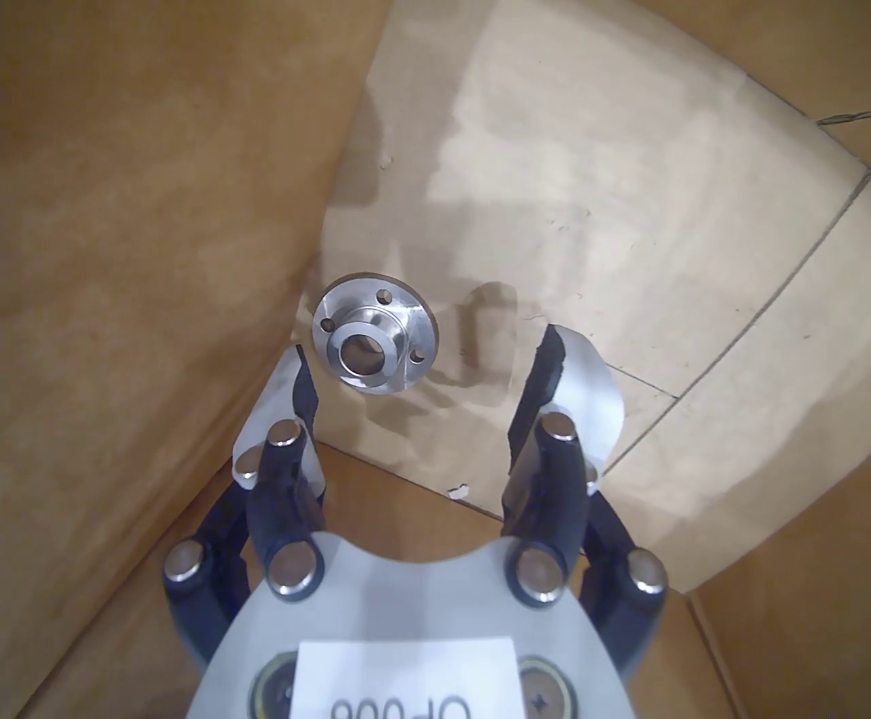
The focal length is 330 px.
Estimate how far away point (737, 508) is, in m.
0.166
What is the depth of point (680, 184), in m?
0.111
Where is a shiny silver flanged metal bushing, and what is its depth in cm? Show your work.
Location: (373, 328)
Edges: (317, 306), (433, 360)
Size in the image = √((433 − 317)² + (360 − 306)²) = 128 px
Real size ≈ 5.6 cm
Depth = focal length × real size ÷ size in the image = 330 × 5.6 ÷ 128 = 14.4 cm
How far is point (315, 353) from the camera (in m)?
0.162
